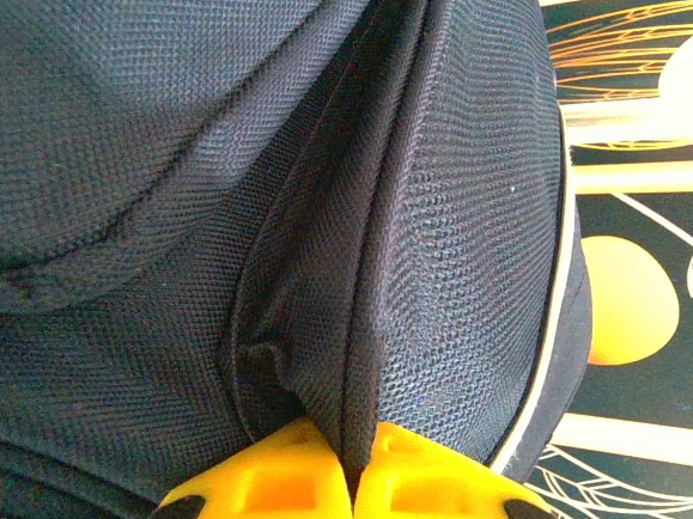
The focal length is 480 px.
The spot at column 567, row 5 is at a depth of 49.1 cm.
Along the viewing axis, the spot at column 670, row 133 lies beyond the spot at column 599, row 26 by 13.8 cm.
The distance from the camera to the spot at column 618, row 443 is 60.0 cm.
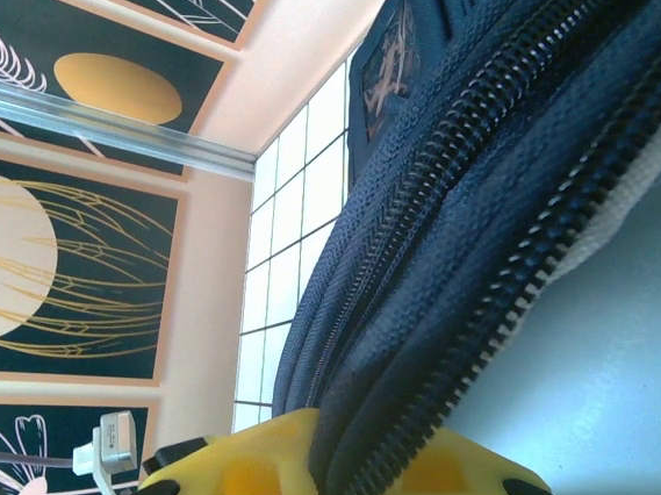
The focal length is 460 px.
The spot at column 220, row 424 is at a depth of 71.7 cm.
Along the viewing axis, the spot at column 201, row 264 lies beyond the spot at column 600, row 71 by 73.2 cm.
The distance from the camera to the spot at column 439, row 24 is 26.1 cm.
